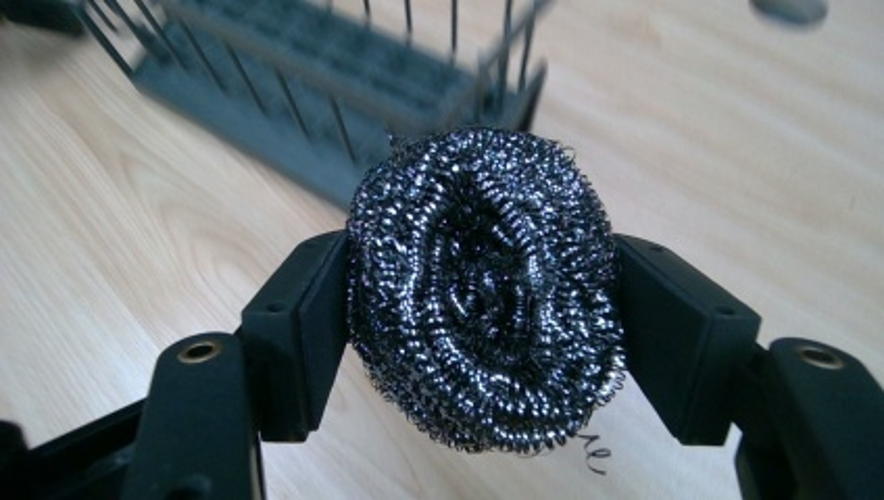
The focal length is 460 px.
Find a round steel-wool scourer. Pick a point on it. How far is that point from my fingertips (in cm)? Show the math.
Where the fingertips would meet: at (477, 276), depth ~ 11.2 cm
Round steel-wool scourer: at (486, 332), depth ~ 8.5 cm
Ahead = object depth - fingertip depth = 8.5 - 11.2 = -2.7 cm
Right of the fingertips ~ 0.0 cm
Down from the fingertips ~ 0.9 cm
Straight-line distance = sqrt(ahead**2 + right**2 + down**2) = sqrt((-2.7)**2 + 0.0**2 + 0.9**2) = 2.8 cm
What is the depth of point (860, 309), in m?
0.214
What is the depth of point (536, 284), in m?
0.084
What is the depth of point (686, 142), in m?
0.258
